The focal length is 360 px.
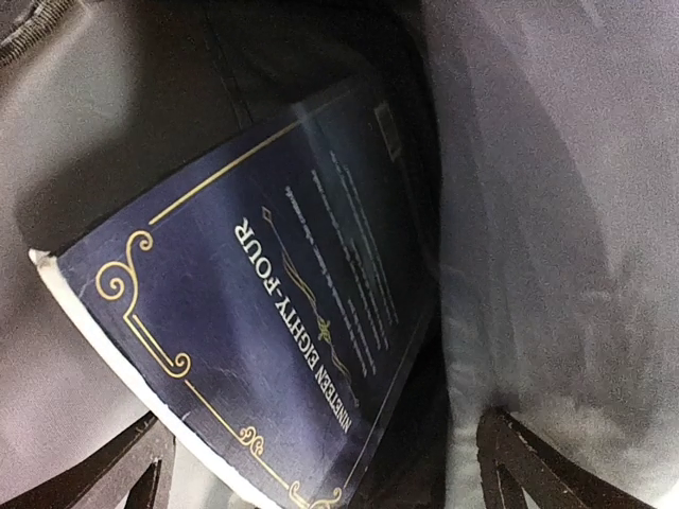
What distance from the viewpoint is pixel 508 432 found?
78 millimetres

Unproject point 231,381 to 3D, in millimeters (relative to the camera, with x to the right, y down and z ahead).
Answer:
(-22, 29, 74)

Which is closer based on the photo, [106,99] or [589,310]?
[589,310]

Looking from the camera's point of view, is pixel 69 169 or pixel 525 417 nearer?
pixel 525 417

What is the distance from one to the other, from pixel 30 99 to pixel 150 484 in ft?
0.442

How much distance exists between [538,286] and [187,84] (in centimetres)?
15.7

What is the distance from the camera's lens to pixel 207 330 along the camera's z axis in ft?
0.232

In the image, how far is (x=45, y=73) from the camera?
9.5cm

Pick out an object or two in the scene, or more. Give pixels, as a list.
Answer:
- dark blue book (265,339)

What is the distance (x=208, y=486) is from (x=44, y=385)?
9.6 cm

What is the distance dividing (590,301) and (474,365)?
41mm

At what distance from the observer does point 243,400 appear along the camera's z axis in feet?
0.249

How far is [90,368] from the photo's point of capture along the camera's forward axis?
115mm

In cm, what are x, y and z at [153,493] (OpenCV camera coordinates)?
(-4.8, 6.6, 7.4)

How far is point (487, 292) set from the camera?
0.093 m

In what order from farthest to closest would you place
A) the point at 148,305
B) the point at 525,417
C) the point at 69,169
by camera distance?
1. the point at 69,169
2. the point at 525,417
3. the point at 148,305

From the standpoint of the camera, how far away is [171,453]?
3.45 inches

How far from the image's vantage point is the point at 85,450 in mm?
108
